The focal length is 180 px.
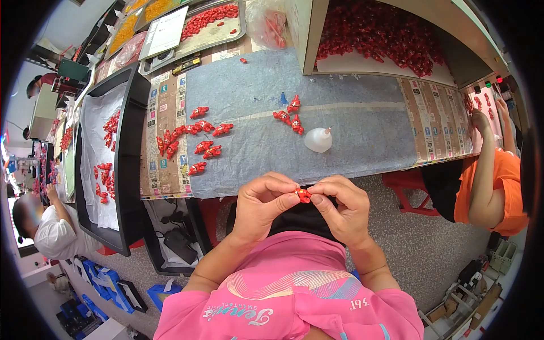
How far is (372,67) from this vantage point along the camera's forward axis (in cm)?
29.2

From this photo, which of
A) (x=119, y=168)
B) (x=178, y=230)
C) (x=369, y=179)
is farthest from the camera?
(x=369, y=179)

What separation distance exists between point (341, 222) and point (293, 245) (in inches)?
6.82

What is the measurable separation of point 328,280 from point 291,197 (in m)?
0.153

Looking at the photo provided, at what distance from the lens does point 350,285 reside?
215mm

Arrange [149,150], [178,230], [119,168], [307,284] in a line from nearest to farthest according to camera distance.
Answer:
[307,284]
[119,168]
[149,150]
[178,230]

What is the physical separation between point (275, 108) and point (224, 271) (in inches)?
13.09

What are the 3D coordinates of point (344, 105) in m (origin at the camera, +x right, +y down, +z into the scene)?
(0.153, -0.133, 0.308)

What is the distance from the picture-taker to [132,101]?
28.0cm

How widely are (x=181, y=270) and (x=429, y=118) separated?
1.014 metres

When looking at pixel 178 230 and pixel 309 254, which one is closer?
pixel 309 254

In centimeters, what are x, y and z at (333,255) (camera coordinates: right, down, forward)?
(15.7, 19.9, 36.4)

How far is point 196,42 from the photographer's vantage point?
1.098 ft

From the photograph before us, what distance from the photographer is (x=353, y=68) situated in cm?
29.7

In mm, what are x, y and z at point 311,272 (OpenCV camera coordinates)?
(71, 164, 247)

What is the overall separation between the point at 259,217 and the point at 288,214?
19.0 centimetres

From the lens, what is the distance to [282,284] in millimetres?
221

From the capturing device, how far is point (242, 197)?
0.846ft

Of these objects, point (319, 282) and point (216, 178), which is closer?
point (319, 282)

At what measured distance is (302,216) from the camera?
0.413 m

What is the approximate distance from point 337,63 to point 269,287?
16.93 inches

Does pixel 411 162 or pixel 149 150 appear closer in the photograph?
pixel 411 162

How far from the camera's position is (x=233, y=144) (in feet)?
1.074
